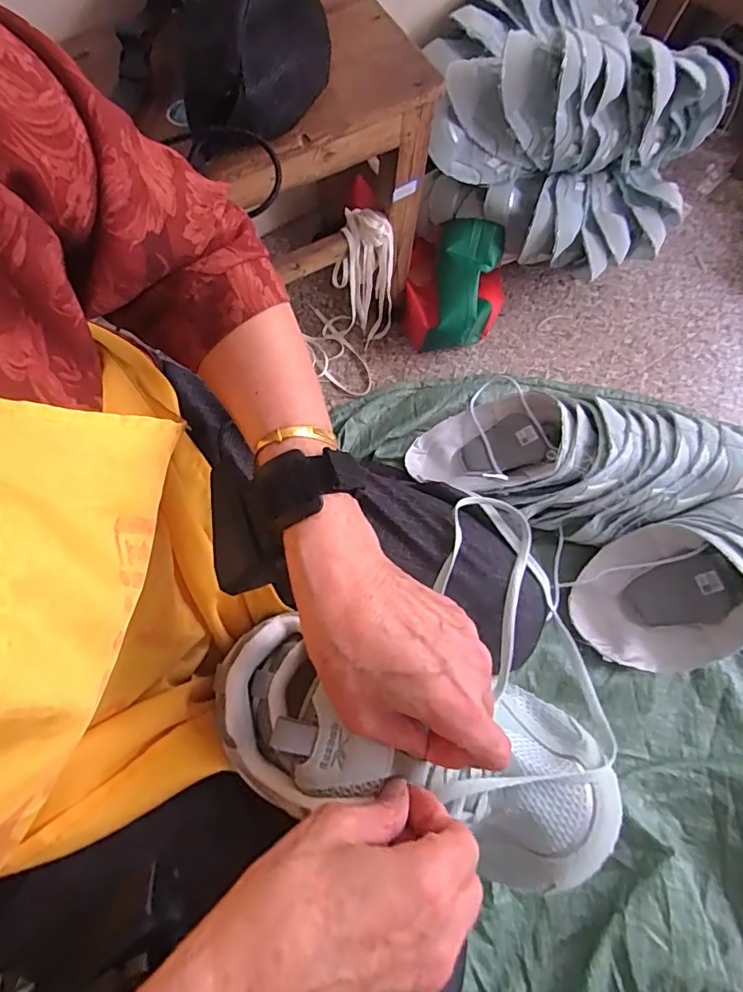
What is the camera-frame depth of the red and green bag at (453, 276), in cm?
86.9
